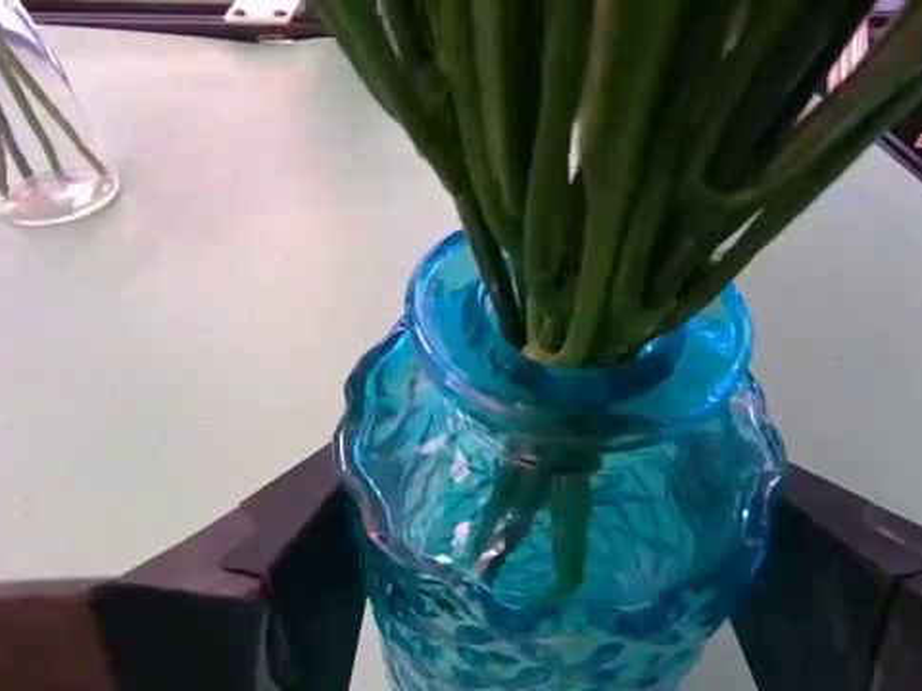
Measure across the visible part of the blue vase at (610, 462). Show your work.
True size ≈ 5.6 cm
Endpoints: (339, 462), (784, 462)
Size in the image = 784 - 339 = 445 px
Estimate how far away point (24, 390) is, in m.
0.223
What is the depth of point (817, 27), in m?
0.041
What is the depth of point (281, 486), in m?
0.081
